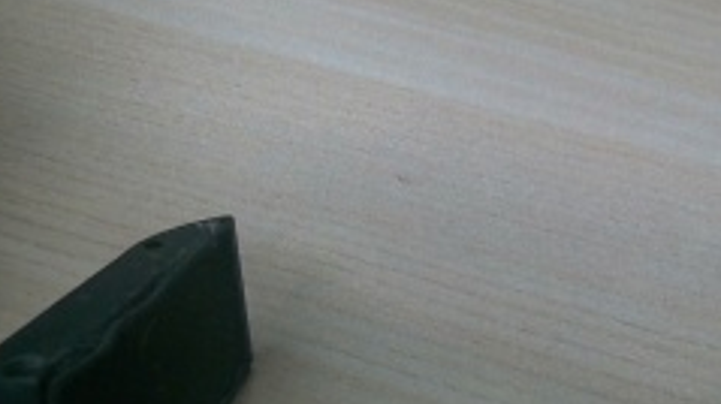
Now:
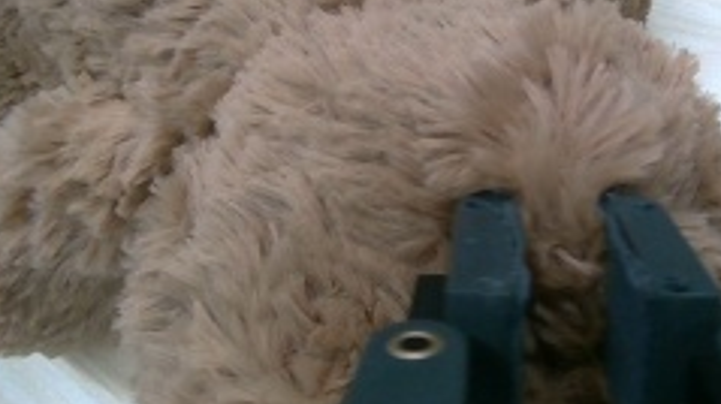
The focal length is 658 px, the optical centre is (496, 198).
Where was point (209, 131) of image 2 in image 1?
out of view
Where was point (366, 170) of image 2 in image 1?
out of view
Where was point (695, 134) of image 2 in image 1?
out of view
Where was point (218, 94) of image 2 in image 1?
out of view
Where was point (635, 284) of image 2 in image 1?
on the gripper
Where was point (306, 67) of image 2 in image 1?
out of view
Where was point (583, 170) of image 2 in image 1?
out of view
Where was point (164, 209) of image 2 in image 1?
out of view
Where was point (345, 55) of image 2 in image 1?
out of view
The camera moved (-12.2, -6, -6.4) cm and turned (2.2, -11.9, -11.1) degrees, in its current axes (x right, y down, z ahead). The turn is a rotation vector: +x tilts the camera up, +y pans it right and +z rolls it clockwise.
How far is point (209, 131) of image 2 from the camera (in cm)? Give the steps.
Same point in image 1: out of view, so can't triangulate
Estimated depth ≈ 14.5 cm
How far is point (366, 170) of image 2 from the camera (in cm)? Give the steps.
Same point in image 1: out of view, so can't triangulate
Estimated depth ≈ 9.8 cm
